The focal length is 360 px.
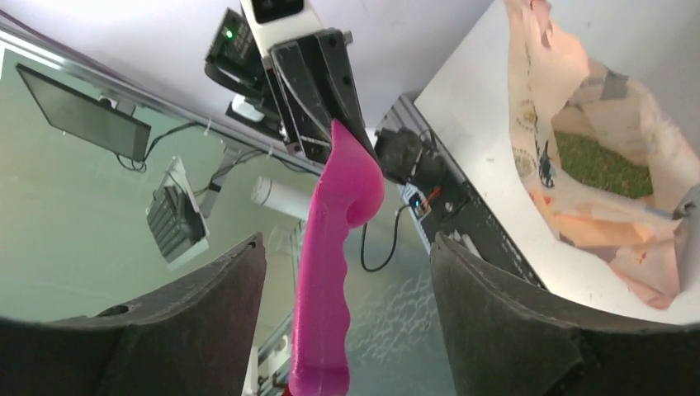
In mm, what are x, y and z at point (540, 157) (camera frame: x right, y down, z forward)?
(163, -36, 308)

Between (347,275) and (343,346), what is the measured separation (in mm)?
685

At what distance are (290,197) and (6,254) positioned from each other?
1.05m

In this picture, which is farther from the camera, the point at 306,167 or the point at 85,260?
the point at 85,260

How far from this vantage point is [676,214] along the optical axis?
230 mm

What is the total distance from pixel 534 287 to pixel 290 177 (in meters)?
0.91

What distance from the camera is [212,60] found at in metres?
0.34

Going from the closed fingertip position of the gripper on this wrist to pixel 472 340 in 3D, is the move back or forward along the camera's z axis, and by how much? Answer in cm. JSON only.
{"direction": "back", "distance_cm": 5.6}

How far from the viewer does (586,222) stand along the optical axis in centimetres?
34.6

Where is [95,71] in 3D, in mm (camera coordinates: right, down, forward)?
(-523, -258, 714)

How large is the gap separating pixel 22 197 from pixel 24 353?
1.49 metres

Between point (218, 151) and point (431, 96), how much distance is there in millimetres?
530

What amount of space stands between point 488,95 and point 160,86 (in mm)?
683

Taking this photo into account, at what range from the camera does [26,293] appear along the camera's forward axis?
1257 mm

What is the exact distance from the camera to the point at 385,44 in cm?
81.5

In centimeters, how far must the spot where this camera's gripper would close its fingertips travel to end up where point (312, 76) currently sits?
18.4

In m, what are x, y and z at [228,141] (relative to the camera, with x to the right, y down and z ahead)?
(-0.302, -0.137, 0.860)

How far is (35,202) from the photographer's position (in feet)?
3.75

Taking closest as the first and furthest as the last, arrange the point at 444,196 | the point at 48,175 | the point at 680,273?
the point at 680,273 → the point at 444,196 → the point at 48,175

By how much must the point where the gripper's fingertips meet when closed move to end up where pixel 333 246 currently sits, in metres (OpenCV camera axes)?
(-0.008, 0.007, 0.032)

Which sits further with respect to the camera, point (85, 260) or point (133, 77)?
point (85, 260)

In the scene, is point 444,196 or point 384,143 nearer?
point 384,143

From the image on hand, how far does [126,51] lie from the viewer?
2.357 feet

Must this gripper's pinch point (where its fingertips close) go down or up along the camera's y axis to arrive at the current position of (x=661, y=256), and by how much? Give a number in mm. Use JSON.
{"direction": "down", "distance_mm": 38}

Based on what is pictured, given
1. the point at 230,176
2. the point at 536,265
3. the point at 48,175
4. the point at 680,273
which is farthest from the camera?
the point at 48,175

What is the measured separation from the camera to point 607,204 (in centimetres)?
27.9

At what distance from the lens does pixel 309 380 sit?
123mm
